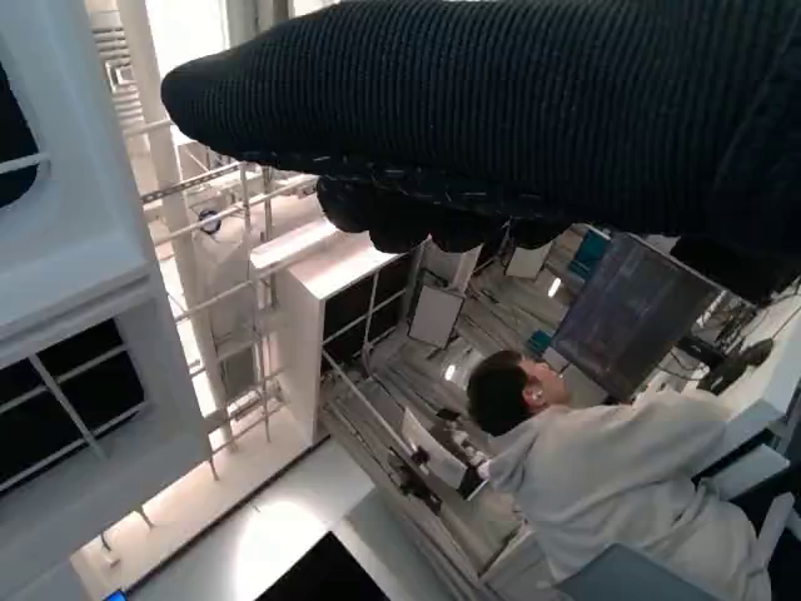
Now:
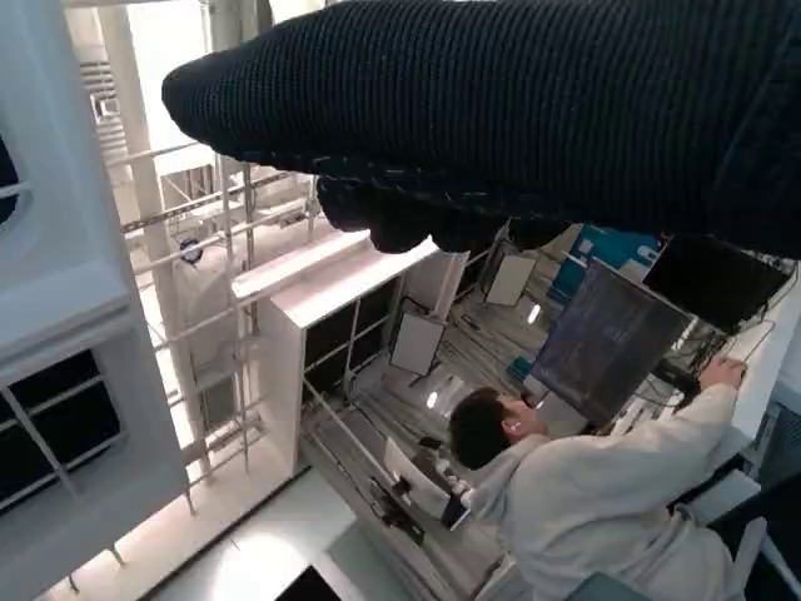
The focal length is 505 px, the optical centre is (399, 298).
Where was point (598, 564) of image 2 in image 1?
[621, 536]
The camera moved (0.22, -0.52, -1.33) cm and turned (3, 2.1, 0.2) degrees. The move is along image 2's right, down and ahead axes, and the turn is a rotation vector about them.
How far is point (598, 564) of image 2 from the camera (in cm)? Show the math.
Same point in image 1: (621, 536)
Lens distortion: small
Without the rotation = (621, 536) rotated by (-3, -2.1, -0.2) degrees = (606, 564)
Disparity in x = 606 − 598 = 8 px, too small to triangulate
Estimated depth ≈ 88.9 cm
